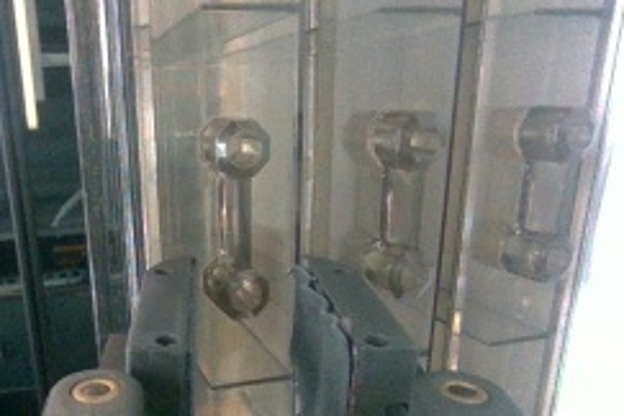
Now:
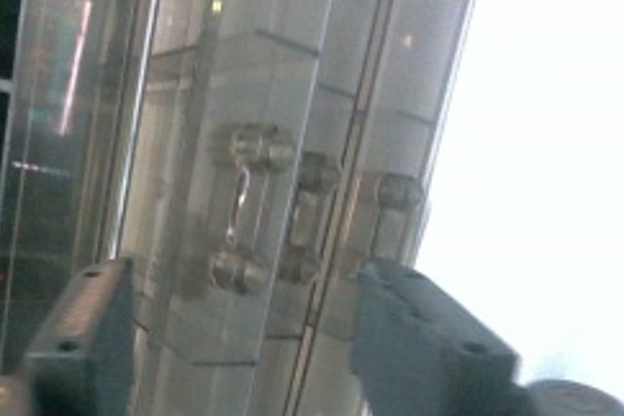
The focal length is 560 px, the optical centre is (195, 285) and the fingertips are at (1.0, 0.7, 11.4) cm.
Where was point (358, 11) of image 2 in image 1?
out of view
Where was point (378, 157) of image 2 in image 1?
[515, 85]
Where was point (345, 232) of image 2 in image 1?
[472, 205]
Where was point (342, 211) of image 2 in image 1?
[463, 178]
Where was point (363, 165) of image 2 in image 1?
[488, 102]
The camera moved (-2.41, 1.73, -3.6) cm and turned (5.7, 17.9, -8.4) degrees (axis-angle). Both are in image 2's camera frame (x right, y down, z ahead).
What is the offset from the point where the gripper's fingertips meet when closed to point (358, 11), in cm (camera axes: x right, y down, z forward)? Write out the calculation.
Match in image 1: out of view, so can't triangulate
Depth by eye ≈ 14.9 cm
Right of the camera = (x − centre x) × depth ÷ focal length = (358 − 195) × 14.9 ÷ 560 = 4.3 cm
Down from the camera = (y − centre y) × depth ÷ focal length = (11 − 285) × 14.9 ÷ 560 = -7.3 cm
From the fingertips = (right, down, depth) − fingertips = (4.3, -7.3, 14.9) − (1.0, 0.7, 11.4) = (3.3, -8.0, 3.5) cm
Between the fingers? no
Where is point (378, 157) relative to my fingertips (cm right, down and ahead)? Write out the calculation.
Match in image 1: (515, 85)
Lens distortion: small
With the camera's turn undone = (515, 85) rotated by (-5.7, -17.9, 8.4) degrees = (326, 195)
Parallax in x = 326 − 378 = -52 px
Pixels from centre = 326 − 195 = 131 px
Depth = (focal length × move right − pixels from centre × move ahead) ÷ parallax = (560 × (-2.41) − 131 × (-3.6)) ÷ (-52) = (-1349.6 − (-471.6)) ÷ (-52) = -878 ÷ (-52) = 16.9 cm
Right of the camera = (x − centre x) × depth ÷ focal length = (378 − 195) × 16.9 ÷ 560 = 5.5 cm
Down from the camera = (y − centre y) × depth ÷ focal length = (157 − 285) × 16.9 ÷ 560 = -3.9 cm
From the fingertips = (right, down, depth) − fingertips = (5.5, -3.9, 16.9) − (1.0, 0.7, 11.4) = (4.5, -4.6, 5.5) cm
Between the fingers? no
